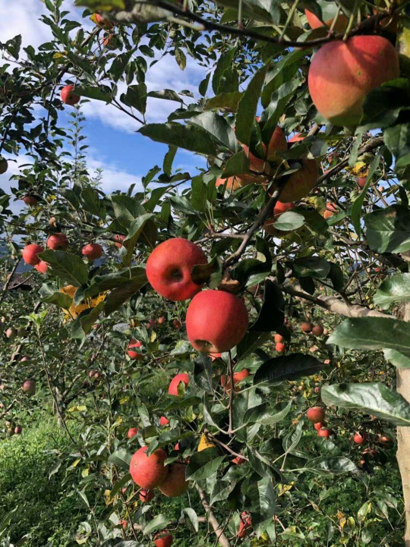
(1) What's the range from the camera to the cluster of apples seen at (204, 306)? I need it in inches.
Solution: 26.0 inches.
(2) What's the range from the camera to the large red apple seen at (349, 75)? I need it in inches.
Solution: 19.8 inches.
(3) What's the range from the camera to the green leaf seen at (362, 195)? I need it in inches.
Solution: 19.9 inches.
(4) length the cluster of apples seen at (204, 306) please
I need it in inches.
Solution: close to 6.0 inches
